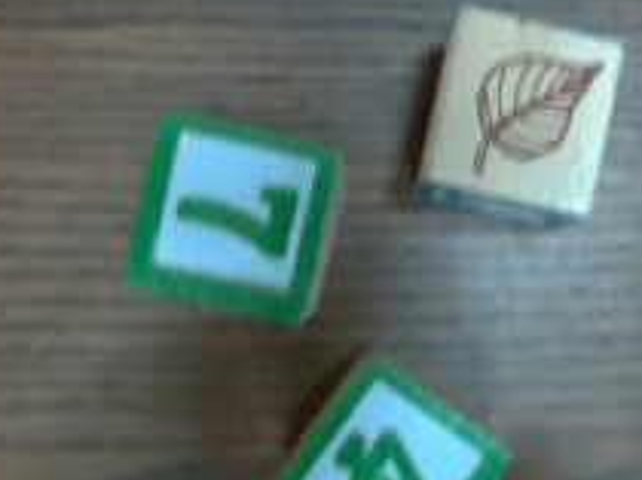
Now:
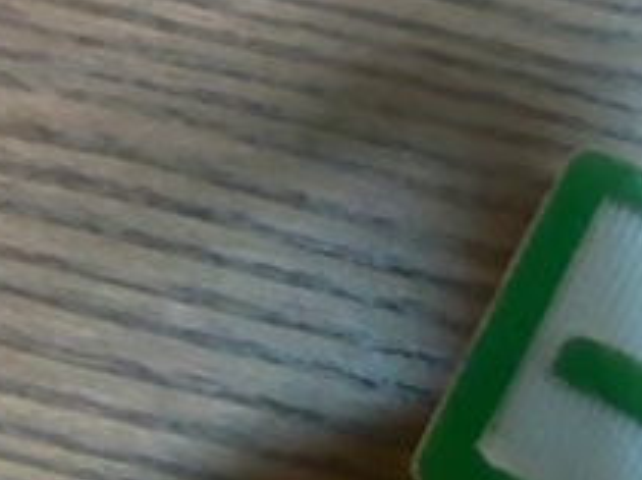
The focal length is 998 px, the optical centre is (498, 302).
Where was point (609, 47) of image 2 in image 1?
[203, 63]
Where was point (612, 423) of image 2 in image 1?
[214, 230]
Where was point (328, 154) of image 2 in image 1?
[62, 155]
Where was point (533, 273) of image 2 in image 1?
[159, 173]
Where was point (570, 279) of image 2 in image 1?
[176, 172]
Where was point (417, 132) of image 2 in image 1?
[109, 132]
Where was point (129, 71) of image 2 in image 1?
out of view
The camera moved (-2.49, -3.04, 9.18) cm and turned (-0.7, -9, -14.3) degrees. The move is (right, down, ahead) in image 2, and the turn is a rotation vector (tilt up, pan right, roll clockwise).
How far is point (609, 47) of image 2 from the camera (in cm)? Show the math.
In image 1: (203, 63)
Lens distortion: small
With the camera's turn undone = (203, 63) rotated by (0.7, 9, 14.3) degrees = (432, 12)
Parallax in x = 432 - 609 = -177 px
Pixels from centre = 432 - 498 = -66 px
Depth = (focal length × move right - pixels from centre × move ahead) / parallax = (998 × (-2.49) - (-66) × 9.18) / (-177) = (-2485.02 - (-605.88)) / (-177) = -1879.14 / (-177) = 10.6 cm
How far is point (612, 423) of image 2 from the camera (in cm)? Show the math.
In image 1: (214, 230)
Lens distortion: small
With the camera's turn undone = (214, 230) rotated by (0.7, 9, 14.3) degrees = (403, 173)
Parallax in y = 173 - 423 = -250 px
Pixels from centre = 173 - 302 = -129 px
Depth = (focal length × move down - pixels from centre × move ahead) / parallax = (998 × (-3.04) - (-129) × 9.18) / (-250) = (-3033.92 - (-1184.22)) / (-250) = -1849.7 / (-250) = 7.4 cm
